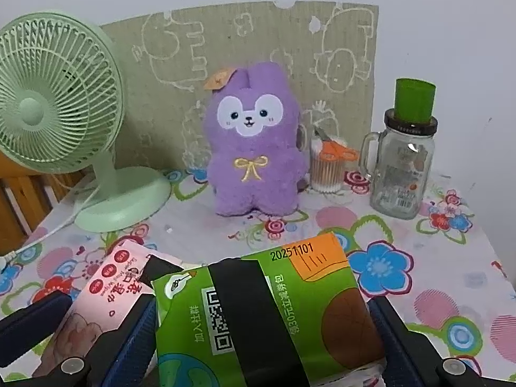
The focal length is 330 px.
Operator: Horizontally, relative to the green desk fan, is the purple plush toy left or right in the picture?
A: left
B: right
Robot: B
Operator: Starting at the purple plush toy in the picture, would you move down or up to reach the green desk fan?
A: up
B: down
Robot: A
Operator: Estimate the width of the purple plush toy: is it above 5 centimeters?
A: No
B: Yes
Robot: B
Operator: With the green desk fan as the destination, does the purple plush toy travel closer to the camera or farther from the camera?
A: farther
B: closer
Robot: B
